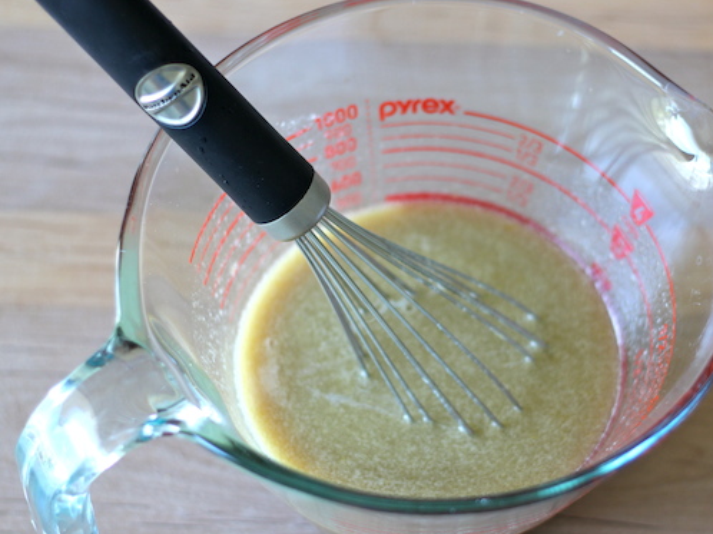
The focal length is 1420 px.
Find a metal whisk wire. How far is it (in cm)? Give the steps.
Position in the image: (385, 324)
Opposite edges: (305, 235), (520, 407)
Size in the image = √((520 - 305)² + (407 - 235)²) = 275 px
Real size ≈ 7.8 cm
Distance from the camera = focal length · real size / size in the image = 1420 · 7.8 / 275 = 40.3 cm
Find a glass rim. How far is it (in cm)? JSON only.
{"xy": [388, 501], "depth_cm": 31.1}
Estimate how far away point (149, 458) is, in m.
0.406
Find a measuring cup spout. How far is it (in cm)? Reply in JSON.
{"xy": [696, 138], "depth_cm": 37.4}
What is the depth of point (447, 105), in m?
0.435
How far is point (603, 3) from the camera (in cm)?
50.0
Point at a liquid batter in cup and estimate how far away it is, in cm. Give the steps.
Position in the image: (365, 413)
Opposite edges: (239, 387), (617, 352)
Size in the image = √((617 - 239)² + (387 - 352)²) = 380 px
Real size ≈ 10.7 cm
Distance from the camera = focal length · real size / size in the image = 1420 · 10.7 / 380 = 40.0 cm
